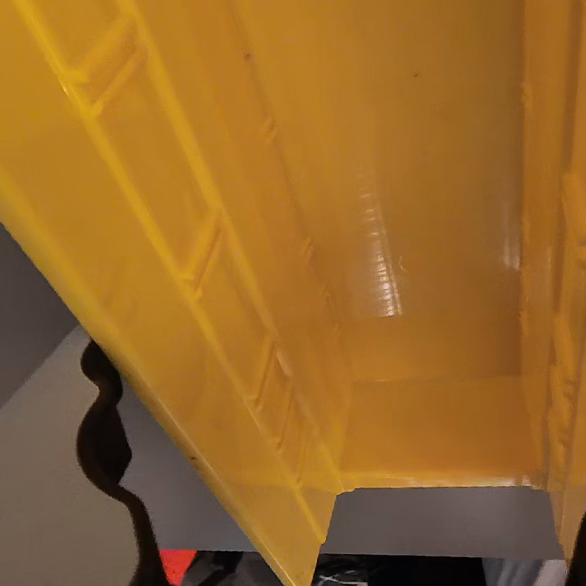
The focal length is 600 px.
<question>how far away is point x=507, y=247 from the camera in this shot</question>
<answer>0.207 metres.</answer>
<question>How long would a straight line from point x=547, y=431 to point x=338, y=530 be?</question>
<answer>0.250 metres.</answer>
<question>Which is nearer in depth, point x=547, y=431 or point x=70, y=216?</question>
<answer>Point x=70, y=216.</answer>
<question>So is point x=338, y=530 further from the camera than 0.2 metres, would you say?</question>
<answer>Yes.</answer>
<question>camera to point x=166, y=384 distance pls</question>
<answer>0.133 metres.</answer>
